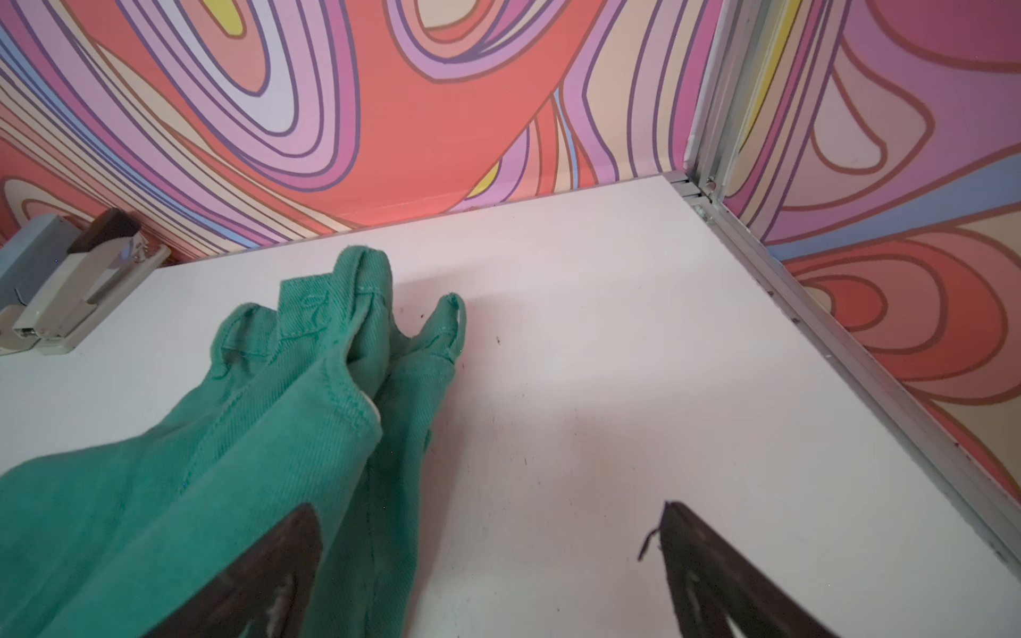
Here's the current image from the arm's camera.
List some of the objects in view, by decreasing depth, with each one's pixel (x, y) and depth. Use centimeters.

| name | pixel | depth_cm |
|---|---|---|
| gray stapler | [108, 261] | 37.9 |
| green cloth | [320, 400] | 13.7 |

